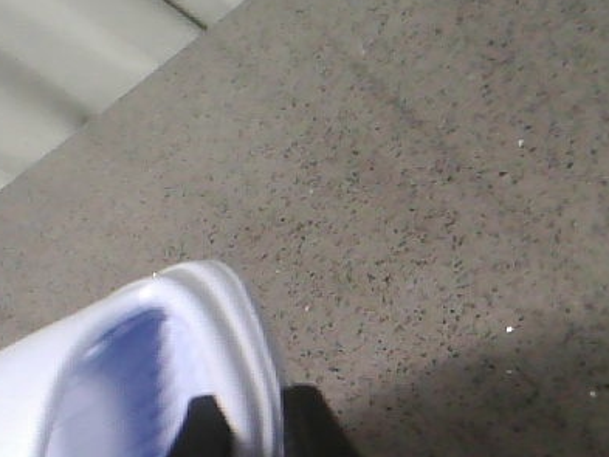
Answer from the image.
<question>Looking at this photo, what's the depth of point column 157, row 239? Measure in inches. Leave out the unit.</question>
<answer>21.2</answer>
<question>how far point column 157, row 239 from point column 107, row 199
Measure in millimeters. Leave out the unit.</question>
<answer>105</answer>
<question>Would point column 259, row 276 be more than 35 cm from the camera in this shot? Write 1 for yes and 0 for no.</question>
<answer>1</answer>
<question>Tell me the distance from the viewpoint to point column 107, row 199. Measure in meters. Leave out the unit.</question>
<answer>0.621</answer>
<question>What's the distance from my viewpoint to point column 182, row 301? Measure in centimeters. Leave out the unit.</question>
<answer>13.4</answer>
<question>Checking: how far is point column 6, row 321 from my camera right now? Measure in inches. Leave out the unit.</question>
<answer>25.5</answer>
